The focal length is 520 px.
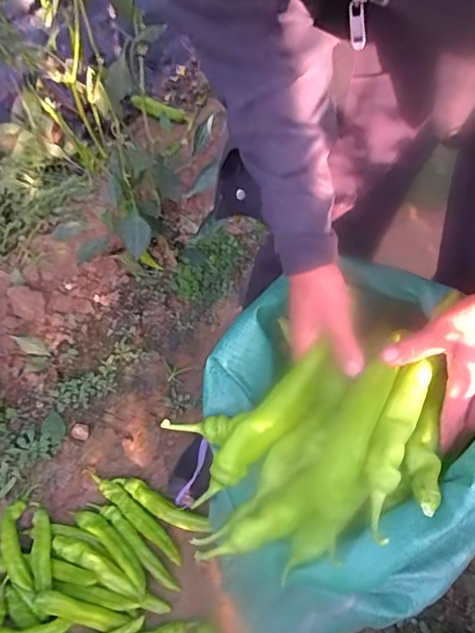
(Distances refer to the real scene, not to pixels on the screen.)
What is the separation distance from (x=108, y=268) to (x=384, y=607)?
102.0 centimetres

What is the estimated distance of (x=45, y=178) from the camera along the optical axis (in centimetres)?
157.0

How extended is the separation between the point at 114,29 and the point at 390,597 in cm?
183.8

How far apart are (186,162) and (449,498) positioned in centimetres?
113.6

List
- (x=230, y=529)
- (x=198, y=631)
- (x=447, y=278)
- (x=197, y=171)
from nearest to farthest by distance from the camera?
(x=230, y=529) → (x=447, y=278) → (x=198, y=631) → (x=197, y=171)

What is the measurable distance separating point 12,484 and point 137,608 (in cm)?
35.9

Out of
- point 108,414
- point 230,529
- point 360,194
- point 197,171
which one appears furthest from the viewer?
point 197,171

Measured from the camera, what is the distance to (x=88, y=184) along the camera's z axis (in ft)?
5.14

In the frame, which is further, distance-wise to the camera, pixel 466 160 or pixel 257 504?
pixel 466 160

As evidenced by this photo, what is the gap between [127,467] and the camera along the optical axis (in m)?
1.09

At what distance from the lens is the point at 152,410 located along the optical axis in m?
1.16

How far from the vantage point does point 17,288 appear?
4.091 ft

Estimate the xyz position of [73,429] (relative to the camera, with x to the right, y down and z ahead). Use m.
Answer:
(-0.339, 0.245, 1.107)

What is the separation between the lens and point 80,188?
1.56 meters

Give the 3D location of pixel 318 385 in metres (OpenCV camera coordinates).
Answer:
(0.083, 0.072, 0.512)

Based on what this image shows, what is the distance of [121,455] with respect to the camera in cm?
109.9

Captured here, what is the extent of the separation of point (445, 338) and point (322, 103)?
0.24 meters

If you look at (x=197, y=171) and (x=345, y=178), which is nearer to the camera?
(x=345, y=178)

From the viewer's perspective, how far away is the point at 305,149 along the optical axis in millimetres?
502

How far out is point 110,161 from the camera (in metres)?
1.13

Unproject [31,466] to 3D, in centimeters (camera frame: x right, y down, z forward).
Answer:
(-41.2, 31.1, 106.6)

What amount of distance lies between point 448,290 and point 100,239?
0.94 meters

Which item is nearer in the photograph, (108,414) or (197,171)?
(108,414)
